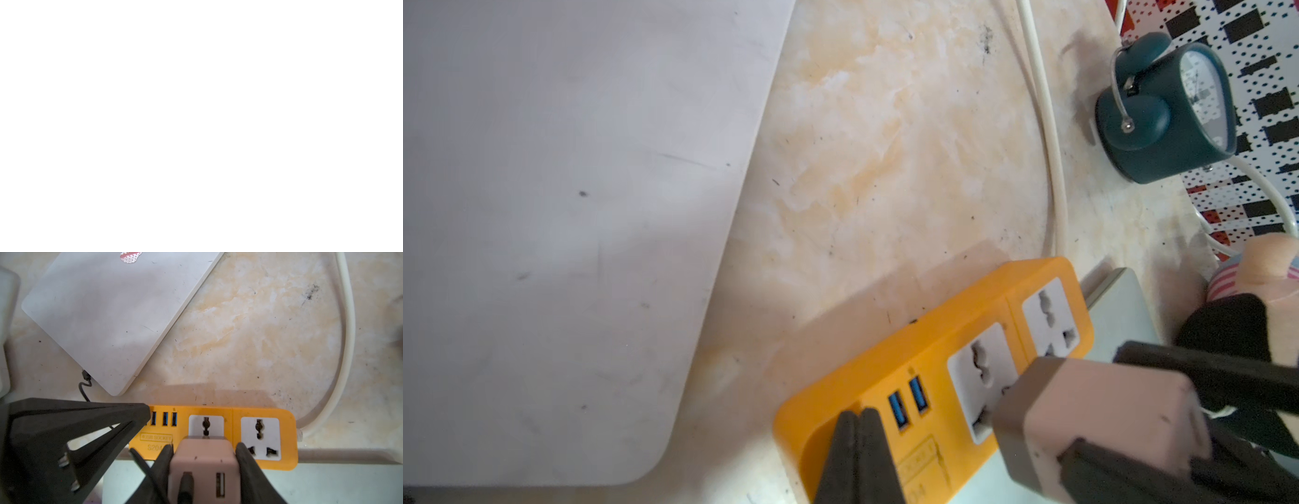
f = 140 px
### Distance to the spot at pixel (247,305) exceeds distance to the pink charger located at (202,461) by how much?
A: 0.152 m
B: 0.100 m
B: 0.100 m

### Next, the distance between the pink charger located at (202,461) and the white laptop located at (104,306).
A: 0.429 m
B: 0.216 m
B: 0.216 m

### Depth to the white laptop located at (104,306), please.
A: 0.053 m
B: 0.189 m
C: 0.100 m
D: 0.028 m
B: 0.189 m

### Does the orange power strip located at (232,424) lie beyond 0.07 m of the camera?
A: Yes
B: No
A: Yes

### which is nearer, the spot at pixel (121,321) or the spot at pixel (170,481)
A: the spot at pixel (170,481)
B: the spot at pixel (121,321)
A: the spot at pixel (170,481)

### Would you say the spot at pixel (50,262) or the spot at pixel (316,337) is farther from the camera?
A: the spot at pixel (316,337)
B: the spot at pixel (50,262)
B: the spot at pixel (50,262)

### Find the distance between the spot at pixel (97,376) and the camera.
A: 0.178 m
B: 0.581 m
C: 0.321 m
A: 0.178 m

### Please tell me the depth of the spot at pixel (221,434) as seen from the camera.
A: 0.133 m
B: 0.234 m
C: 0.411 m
A: 0.133 m

